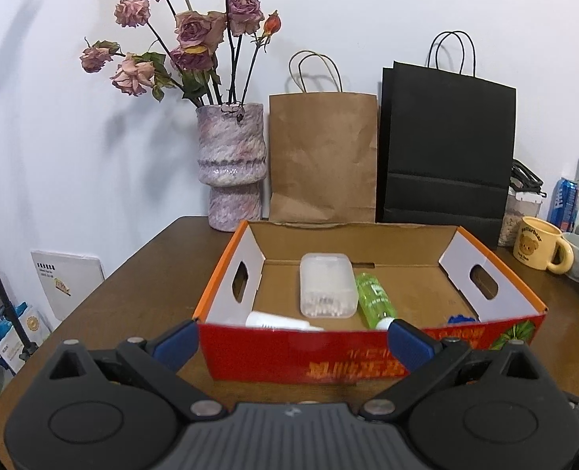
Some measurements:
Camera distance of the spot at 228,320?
266 mm
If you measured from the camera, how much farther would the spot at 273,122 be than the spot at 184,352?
436 mm
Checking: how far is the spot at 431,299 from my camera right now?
355 mm
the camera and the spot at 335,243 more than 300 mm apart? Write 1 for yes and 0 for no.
1
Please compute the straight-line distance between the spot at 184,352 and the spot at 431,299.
335 mm
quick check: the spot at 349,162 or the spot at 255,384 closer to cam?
the spot at 255,384
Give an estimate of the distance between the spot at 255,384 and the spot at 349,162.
420 mm
